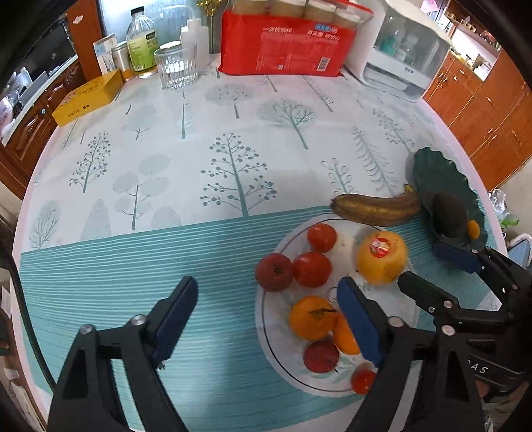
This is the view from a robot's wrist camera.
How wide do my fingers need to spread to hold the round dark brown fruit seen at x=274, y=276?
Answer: 3.2 centimeters
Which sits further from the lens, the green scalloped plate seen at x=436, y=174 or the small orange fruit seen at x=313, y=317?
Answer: the green scalloped plate
